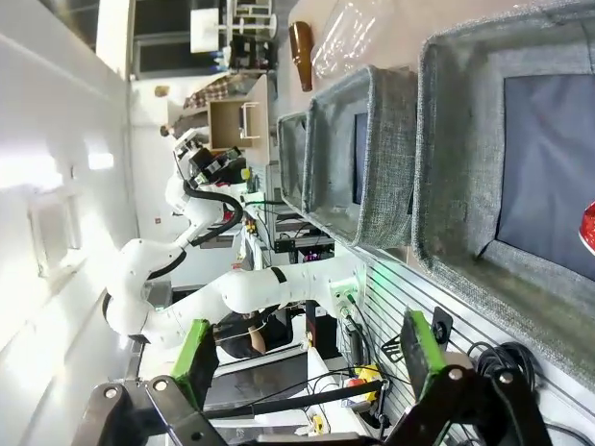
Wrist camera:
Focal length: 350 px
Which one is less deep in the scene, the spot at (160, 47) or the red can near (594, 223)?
The red can near (594, 223) is nearer the lens.

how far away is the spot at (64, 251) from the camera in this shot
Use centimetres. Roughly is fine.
It's roughly 275 cm from the lens.

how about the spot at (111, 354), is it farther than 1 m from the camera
yes

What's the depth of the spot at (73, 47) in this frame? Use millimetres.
It's about 2846 mm away.

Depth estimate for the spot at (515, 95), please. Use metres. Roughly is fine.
0.26 m or so.

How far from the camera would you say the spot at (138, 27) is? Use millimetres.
4851 mm, roughly.

